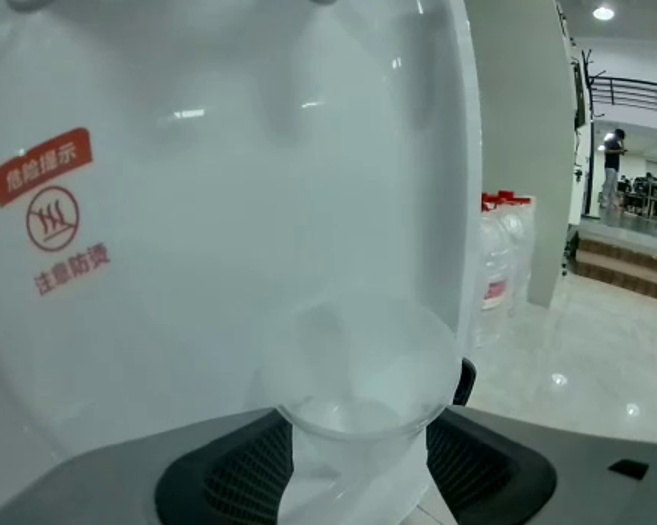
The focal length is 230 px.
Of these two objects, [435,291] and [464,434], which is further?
[435,291]

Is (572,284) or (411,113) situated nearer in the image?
(411,113)

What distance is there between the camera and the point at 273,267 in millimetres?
93

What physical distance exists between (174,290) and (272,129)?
0.220 ft

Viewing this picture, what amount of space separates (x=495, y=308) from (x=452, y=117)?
75.5cm

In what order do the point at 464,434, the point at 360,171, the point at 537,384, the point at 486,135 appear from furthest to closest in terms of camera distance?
the point at 486,135
the point at 537,384
the point at 360,171
the point at 464,434

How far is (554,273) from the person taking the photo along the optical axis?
71.9 centimetres

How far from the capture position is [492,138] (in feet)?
2.658

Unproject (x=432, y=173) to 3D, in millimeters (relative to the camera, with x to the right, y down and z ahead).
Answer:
(58, -53, 120)

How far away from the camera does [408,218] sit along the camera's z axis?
0.129m

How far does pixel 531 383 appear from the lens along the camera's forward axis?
449mm

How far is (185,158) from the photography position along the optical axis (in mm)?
66

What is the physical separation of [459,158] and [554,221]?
103.8cm

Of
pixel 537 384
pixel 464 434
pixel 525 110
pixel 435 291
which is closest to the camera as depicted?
pixel 464 434

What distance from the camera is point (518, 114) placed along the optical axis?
684 millimetres

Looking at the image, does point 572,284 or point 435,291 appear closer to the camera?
point 435,291

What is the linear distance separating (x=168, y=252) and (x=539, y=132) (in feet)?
3.884

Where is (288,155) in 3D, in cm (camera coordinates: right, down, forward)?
(-1.6, -4.2, 8.8)

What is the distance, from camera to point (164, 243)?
0.223 feet

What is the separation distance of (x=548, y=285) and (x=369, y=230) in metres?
1.163

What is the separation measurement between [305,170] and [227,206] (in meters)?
0.035

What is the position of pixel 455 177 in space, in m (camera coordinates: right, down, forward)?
(0.069, -0.050, 0.114)

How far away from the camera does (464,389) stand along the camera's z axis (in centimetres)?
32.6
